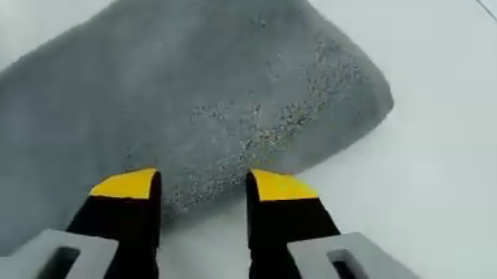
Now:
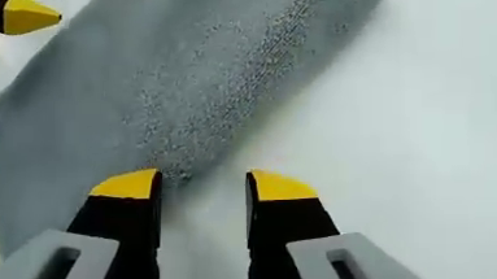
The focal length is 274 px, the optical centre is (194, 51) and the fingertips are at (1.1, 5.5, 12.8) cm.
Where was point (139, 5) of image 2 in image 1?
[140, 43]
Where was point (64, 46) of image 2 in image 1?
[52, 56]
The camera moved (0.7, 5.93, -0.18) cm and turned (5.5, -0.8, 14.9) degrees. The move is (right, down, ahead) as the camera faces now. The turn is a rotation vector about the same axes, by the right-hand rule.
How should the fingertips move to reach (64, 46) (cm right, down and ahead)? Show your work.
Same point in image 1: (52, 56)
Lens distortion: noticeable, but triangulation still works here
Without the rotation = (52, 56) rotated by (-5.5, 0.8, -14.9) degrees = (64, 118)
Parallax in y = 118 − 46 = 72 px
Pixels from centre = 118 − 51 = 67 px
Depth = (focal length × move down − pixels from centre × move ahead) ÷ parallax = (274 × 5.93 − 67 × (-0.18)) ÷ 72 = (1624.82 − (-12.06)) ÷ 72 = 1636.88 ÷ 72 = 22.7 cm
Right of the camera ≈ -11.8 cm
Down from the camera ≈ -0.4 cm
From the fingertips = (right, down, depth) − fingertips = (-11.8, -0.4, 22.7) − (1.1, 5.5, 12.8) = (-12.9, -5.9, 9.9) cm
Between the fingers? no
